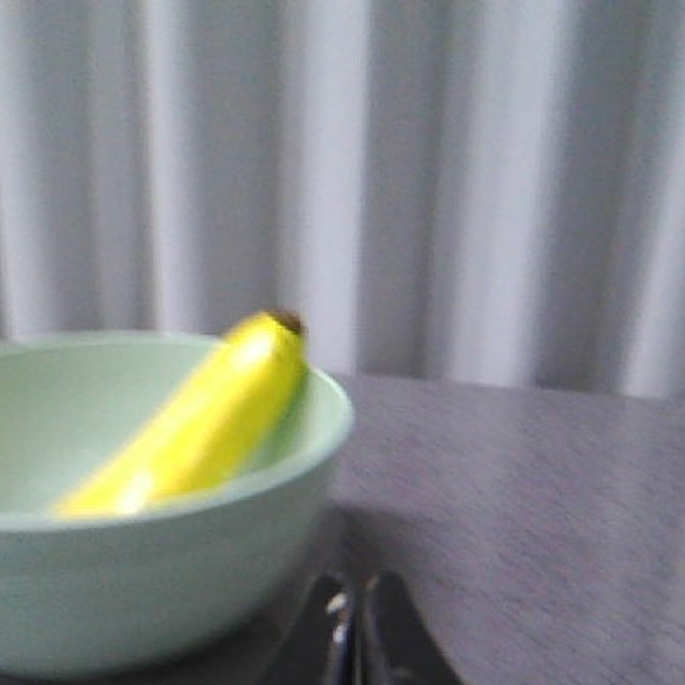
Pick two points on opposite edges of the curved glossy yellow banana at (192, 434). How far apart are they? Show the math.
True span ≈ 4.4 cm
Endpoints: (164, 405), (234, 476)
Span in the image = √((234 - 164)² + (476 - 405)²) = 100 px
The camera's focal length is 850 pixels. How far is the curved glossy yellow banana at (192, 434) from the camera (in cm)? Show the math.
Distance = focal length × true span / span in the image = 850 × 4.4 / 100 = 37.4 cm
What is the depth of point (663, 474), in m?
0.515
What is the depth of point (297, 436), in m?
0.385
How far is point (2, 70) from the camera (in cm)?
66.9
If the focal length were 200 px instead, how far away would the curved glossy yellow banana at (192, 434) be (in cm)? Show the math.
Distance = focal length × true span / span in the image = 200 × 4.4 / 100 = 8.8 cm
